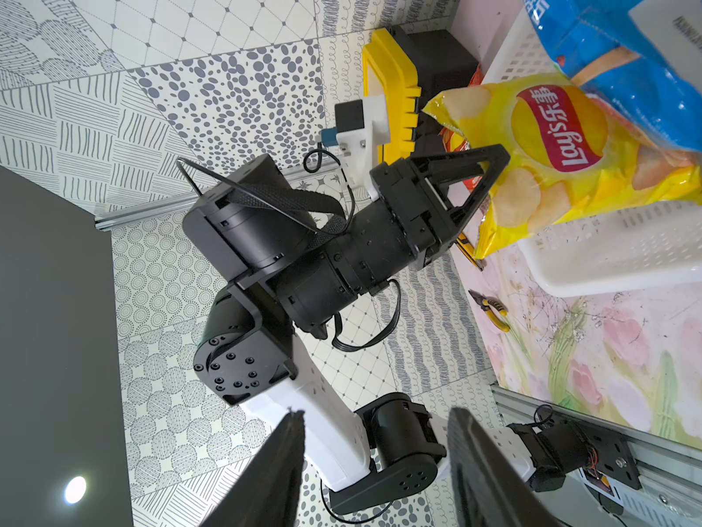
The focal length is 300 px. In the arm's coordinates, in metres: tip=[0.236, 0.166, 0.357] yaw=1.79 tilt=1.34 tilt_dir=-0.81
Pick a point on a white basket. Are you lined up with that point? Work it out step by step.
White basket: at (667, 242)
Spot straight below the gripper: right of the image
Offset right in the image: about -0.074 m
Offset up in the image: about -0.113 m
Image right, in the arm's axes = (cos(yaw), sin(yaw)) = (cos(1.79), sin(1.79)) = (-0.217, 0.976)
Image up, in the arm's axes = (-sin(yaw), cos(yaw)) = (-0.976, -0.217)
Move = offset right * image right + offset up * image up = -0.074 * (-0.217, 0.976) + (-0.113) * (-0.976, -0.217) = (0.126, -0.048) m
New position = tip + move = (0.236, 0.166) + (0.126, -0.048) = (0.362, 0.118) m
Distance to move = sqrt(0.126^2 + (-0.048)^2) = 0.135 m
Lined up (within 0.02 m)? 0.135 >= 0.02, so no
